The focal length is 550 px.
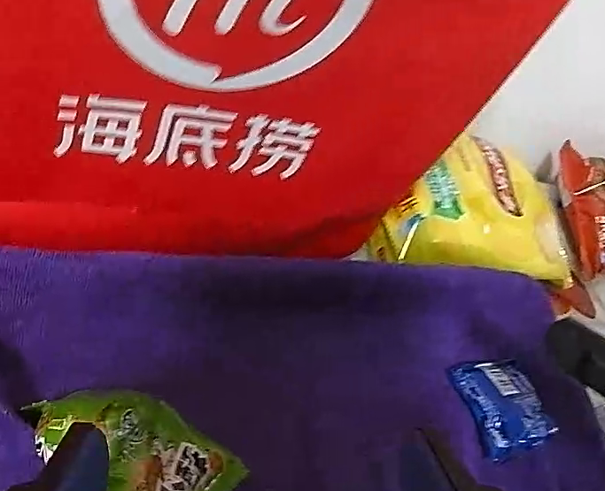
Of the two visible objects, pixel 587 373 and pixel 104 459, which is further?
pixel 587 373

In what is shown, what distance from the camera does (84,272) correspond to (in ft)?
0.659

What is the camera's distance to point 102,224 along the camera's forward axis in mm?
209

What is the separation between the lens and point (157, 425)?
0.543 ft

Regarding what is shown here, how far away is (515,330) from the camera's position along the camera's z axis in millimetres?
310

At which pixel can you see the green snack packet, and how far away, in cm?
(145,489), 15.4 cm

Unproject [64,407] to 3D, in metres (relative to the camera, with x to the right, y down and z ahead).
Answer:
(-0.074, 0.050, 0.153)

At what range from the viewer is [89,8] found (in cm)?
13.6

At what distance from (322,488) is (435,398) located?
0.280 feet

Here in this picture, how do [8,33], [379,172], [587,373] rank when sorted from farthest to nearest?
[379,172], [587,373], [8,33]

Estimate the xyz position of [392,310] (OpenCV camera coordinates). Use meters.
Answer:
(0.048, 0.033, 0.282)

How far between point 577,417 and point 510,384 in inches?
1.92

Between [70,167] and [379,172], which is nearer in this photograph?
[70,167]

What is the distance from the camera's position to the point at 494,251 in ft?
1.079

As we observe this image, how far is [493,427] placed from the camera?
26.2cm

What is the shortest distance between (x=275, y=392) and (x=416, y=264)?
0.338ft

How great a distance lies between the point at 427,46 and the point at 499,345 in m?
0.194

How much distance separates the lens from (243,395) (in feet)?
0.751
